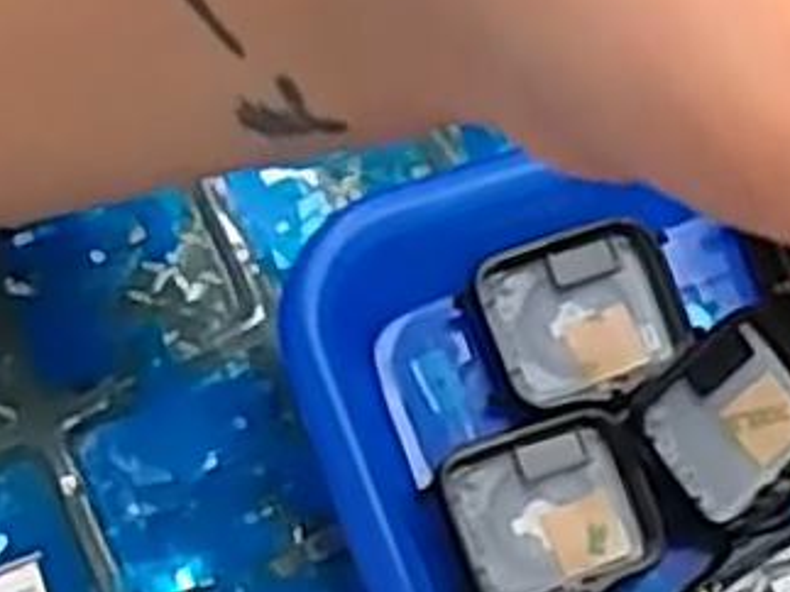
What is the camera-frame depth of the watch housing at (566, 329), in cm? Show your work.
Opposite edges: (487, 357), (679, 293)
True span across the line of sight ≈ 4.3 cm
Apparent span = √((679 − 487)² + (357 − 293)²) = 202 px
Focal length ≈ 1610 px
Distance = focal length × true span ÷ apparent span = 1610 × 4.3 ÷ 202 = 34.3 cm
